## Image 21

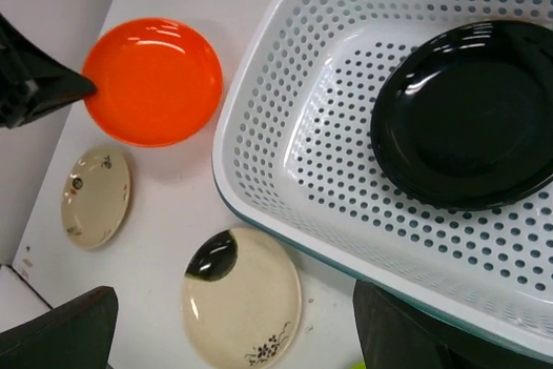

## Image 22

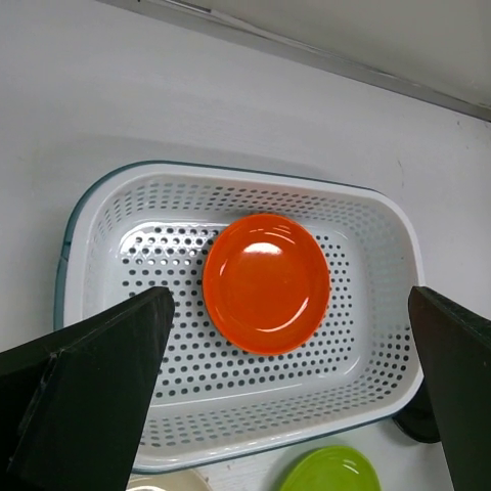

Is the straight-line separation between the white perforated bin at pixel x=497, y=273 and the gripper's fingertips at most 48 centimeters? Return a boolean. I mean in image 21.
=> true
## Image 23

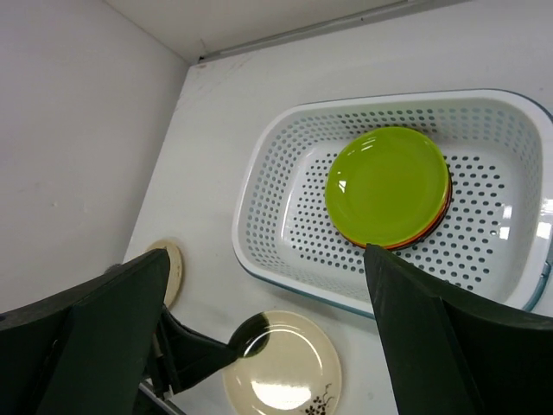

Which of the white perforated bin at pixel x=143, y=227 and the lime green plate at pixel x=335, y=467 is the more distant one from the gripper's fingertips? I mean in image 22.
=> lime green plate
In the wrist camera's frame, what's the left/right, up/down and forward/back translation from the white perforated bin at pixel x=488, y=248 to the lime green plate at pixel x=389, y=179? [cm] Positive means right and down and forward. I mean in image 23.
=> [-8.9, -7.9, 5.7]
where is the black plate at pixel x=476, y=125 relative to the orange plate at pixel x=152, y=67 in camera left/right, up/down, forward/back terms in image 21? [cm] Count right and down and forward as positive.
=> [28.3, 10.3, -14.2]
